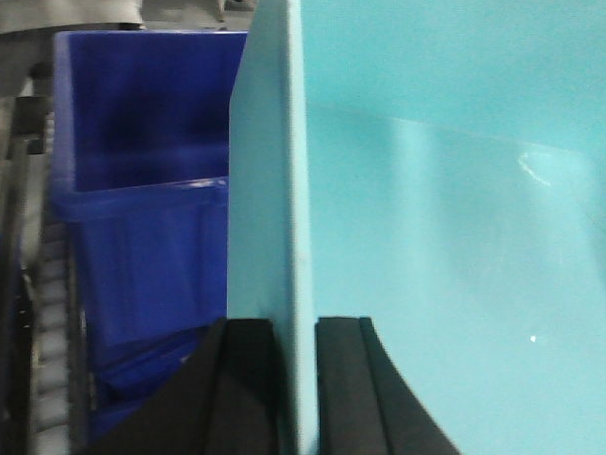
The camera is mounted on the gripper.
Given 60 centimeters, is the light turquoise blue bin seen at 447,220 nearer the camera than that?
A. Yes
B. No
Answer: A. Yes
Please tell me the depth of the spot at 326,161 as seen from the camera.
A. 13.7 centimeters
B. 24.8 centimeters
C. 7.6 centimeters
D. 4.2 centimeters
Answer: B. 24.8 centimeters
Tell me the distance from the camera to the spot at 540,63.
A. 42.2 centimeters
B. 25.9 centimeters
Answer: B. 25.9 centimeters
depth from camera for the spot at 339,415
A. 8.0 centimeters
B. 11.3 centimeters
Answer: A. 8.0 centimeters
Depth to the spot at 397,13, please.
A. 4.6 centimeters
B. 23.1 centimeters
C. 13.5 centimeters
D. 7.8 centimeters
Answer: B. 23.1 centimeters
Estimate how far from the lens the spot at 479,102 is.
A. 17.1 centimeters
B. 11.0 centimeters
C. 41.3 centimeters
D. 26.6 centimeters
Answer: D. 26.6 centimeters
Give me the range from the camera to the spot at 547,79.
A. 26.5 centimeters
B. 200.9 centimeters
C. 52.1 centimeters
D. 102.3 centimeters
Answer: A. 26.5 centimeters
